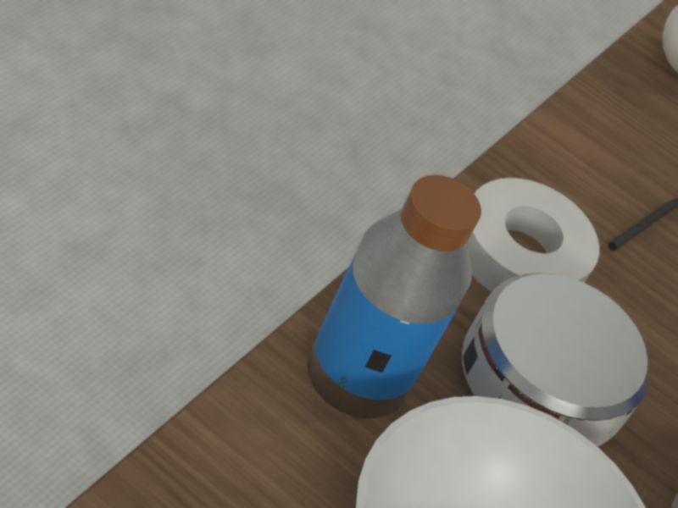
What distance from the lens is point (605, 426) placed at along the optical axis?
0.642 meters

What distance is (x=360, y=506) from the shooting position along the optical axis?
547 millimetres

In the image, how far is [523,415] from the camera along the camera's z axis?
1.985 feet

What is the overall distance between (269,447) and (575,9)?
6.330 ft

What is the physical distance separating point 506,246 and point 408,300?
145 mm

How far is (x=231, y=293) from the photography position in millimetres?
1784

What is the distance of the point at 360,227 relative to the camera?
1.927m

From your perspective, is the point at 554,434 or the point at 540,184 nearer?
the point at 554,434

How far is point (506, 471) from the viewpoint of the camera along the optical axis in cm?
61.5

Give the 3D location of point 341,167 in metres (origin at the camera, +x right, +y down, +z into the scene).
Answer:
(0.004, -0.122, 1.995)

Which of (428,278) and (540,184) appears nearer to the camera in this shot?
(428,278)

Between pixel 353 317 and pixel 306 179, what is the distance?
1.366 metres

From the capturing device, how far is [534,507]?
0.614m

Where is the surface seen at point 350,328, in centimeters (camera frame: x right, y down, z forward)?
(0.5, 3.2, 60.2)

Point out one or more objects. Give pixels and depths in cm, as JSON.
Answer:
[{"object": "bottle", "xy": [396, 300], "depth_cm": 57.7}]

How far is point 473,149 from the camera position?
6.900 feet

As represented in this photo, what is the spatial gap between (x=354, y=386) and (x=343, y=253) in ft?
4.157

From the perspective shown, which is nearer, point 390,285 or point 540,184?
point 390,285
